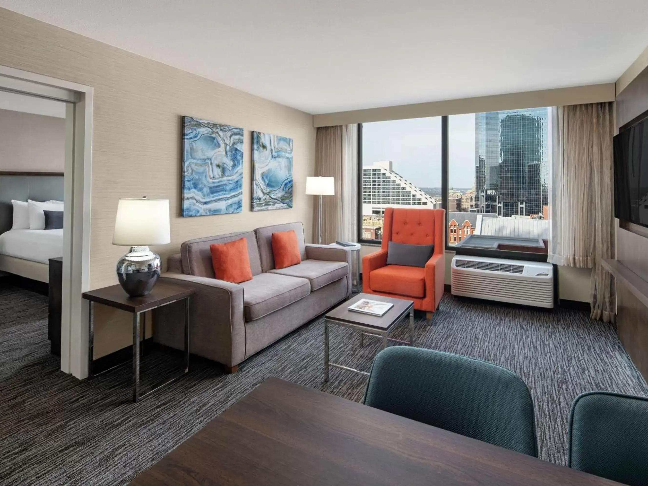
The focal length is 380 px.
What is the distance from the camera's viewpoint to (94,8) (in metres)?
2.37

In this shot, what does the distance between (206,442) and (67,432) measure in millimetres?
1824

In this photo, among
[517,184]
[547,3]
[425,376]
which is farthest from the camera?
[517,184]

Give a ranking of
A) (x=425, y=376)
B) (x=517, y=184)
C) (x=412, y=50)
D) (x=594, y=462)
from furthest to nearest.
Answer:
(x=517, y=184) > (x=412, y=50) > (x=425, y=376) > (x=594, y=462)

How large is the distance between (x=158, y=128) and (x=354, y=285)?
3.14m

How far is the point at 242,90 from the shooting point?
4168 millimetres

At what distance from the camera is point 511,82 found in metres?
3.85

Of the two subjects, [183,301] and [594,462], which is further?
[183,301]

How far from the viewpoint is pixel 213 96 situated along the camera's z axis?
385 cm

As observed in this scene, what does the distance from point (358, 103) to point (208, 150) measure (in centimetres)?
208

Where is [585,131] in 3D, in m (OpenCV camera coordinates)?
(2.82, -1.20, 3.99)

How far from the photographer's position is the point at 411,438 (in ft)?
2.92

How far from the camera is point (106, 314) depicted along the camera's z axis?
10.0ft

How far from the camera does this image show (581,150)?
13.2 feet

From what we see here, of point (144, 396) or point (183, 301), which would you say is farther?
point (183, 301)

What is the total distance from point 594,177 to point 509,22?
2.33 meters

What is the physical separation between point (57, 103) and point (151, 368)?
395cm

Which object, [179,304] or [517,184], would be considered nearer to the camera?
[179,304]

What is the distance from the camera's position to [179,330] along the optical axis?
10.2 feet

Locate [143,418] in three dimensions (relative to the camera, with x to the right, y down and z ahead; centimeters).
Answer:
(-107, 105, 229)

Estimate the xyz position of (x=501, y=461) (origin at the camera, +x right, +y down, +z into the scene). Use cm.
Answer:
(38, 47, 80)

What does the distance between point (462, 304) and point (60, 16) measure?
451cm

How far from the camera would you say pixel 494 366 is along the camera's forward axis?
1081mm
